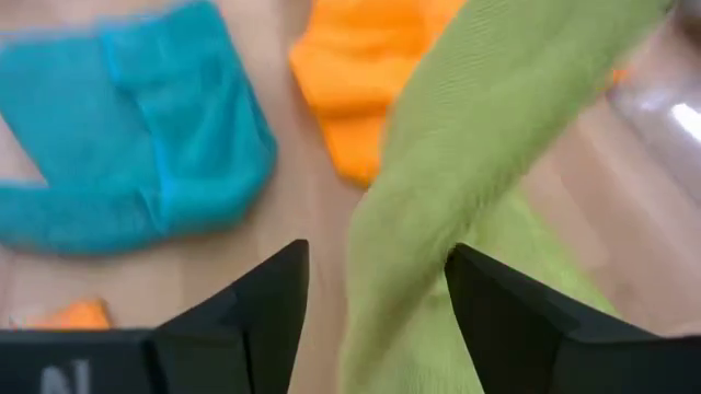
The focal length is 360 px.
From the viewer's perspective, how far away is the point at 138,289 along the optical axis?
212mm

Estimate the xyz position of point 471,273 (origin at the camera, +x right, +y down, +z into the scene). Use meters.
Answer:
(0.031, 0.019, 0.089)

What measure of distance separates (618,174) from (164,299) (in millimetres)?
341

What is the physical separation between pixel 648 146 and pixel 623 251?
0.114 metres

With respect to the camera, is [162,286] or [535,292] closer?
[535,292]

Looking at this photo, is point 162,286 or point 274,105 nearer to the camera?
point 162,286

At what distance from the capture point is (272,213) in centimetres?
24.4

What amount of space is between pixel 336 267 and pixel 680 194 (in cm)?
27.5

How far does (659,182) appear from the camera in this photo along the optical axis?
281 mm

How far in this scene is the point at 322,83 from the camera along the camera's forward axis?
27.9cm

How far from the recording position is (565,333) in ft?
0.193

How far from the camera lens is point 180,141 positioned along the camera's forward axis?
0.255 meters

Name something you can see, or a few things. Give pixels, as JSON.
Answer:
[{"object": "green towel", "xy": [439, 187]}]

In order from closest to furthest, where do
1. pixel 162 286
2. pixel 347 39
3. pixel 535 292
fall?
1. pixel 535 292
2. pixel 162 286
3. pixel 347 39

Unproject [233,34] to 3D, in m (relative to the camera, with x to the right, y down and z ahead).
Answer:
(-0.108, -0.154, 0.335)

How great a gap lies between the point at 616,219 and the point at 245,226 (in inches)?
10.48

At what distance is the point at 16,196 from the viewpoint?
8.26 inches

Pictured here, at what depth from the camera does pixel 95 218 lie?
0.708 feet
